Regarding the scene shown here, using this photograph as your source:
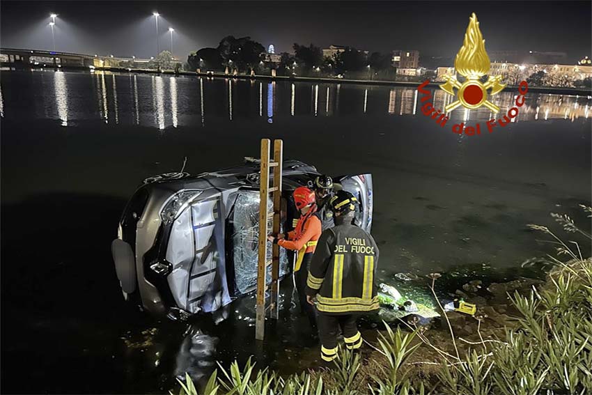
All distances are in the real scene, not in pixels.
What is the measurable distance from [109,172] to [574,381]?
11746 mm

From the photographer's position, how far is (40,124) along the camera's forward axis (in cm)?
2039

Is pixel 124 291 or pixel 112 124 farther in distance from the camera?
pixel 112 124

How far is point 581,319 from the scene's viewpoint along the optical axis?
2799 millimetres

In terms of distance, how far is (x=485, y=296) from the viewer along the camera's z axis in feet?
17.0

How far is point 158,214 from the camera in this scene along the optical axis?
12.2 feet

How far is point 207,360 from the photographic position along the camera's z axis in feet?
12.5

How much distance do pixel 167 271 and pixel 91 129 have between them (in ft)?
59.8

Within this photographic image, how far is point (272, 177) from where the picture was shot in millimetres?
4426

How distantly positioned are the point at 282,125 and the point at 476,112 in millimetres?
22299

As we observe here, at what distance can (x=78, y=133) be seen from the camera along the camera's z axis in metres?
18.4

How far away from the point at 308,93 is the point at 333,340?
53987 mm

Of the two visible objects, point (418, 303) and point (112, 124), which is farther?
point (112, 124)

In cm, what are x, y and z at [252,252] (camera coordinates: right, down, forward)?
(-48, 61, 461)

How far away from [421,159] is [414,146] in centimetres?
326

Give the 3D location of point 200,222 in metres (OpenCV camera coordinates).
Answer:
(-0.89, 0.23, 3.91)

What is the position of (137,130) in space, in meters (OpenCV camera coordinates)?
(-7.61, -3.21, 20.08)

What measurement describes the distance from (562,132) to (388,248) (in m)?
23.0

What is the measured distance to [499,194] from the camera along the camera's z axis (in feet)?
34.3

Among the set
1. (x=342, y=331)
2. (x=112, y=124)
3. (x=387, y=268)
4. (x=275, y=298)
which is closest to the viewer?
(x=342, y=331)

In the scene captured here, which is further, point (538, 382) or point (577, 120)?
point (577, 120)

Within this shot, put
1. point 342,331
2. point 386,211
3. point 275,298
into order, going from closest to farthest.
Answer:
point 342,331
point 275,298
point 386,211

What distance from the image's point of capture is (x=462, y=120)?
2970cm
